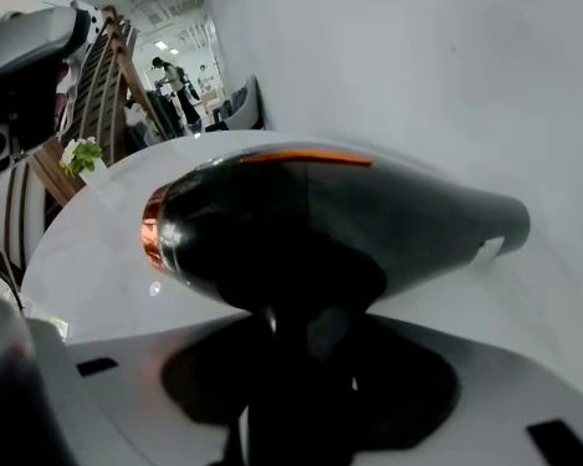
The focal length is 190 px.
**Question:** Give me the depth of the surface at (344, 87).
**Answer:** approximately 302 millimeters

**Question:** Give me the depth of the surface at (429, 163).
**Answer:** approximately 216 millimeters

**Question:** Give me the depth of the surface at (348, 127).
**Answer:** approximately 359 millimeters

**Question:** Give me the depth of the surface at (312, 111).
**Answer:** approximately 481 millimeters

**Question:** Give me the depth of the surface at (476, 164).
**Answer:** approximately 149 millimeters

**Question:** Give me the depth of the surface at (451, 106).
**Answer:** approximately 143 millimeters

